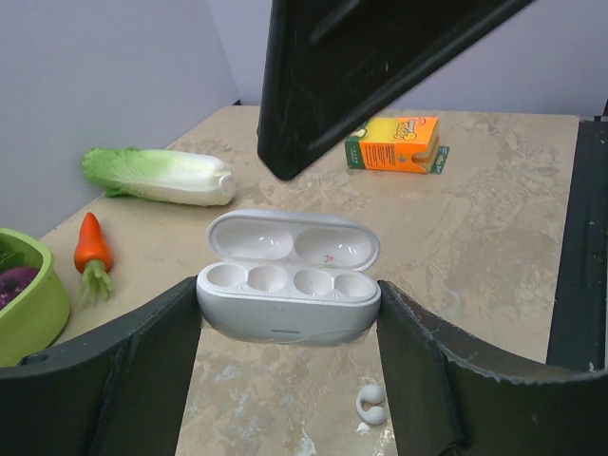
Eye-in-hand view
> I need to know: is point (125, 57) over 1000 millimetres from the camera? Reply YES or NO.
NO.
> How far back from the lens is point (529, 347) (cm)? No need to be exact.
30 centimetres.
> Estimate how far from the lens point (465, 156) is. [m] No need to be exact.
0.51 metres.
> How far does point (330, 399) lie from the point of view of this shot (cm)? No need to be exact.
30 centimetres.
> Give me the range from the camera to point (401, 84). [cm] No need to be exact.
9 centimetres.
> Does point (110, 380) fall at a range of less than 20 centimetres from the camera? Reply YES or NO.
YES.
